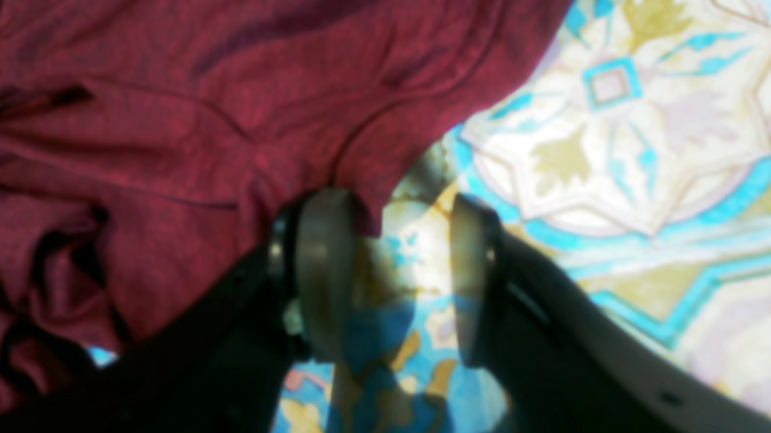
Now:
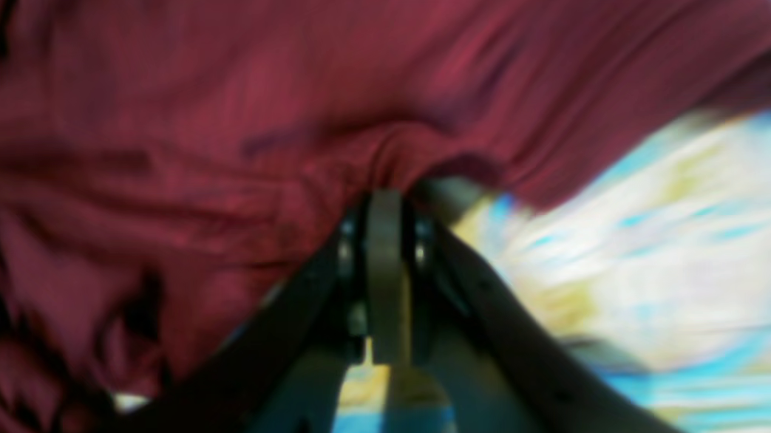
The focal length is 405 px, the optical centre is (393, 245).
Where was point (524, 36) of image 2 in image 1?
out of view
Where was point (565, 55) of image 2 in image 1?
out of view
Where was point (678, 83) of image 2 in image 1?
out of view
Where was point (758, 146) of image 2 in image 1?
out of view
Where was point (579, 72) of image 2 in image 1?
out of view
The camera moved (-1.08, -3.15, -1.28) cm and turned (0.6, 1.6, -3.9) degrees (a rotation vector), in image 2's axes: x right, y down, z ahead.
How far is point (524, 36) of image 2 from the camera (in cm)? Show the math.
Same point in image 1: out of view, so can't triangulate
Depth by eye ≈ 11.1 cm
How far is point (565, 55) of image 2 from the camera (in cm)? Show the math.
Same point in image 1: out of view, so can't triangulate
Depth by eye ≈ 10.8 cm
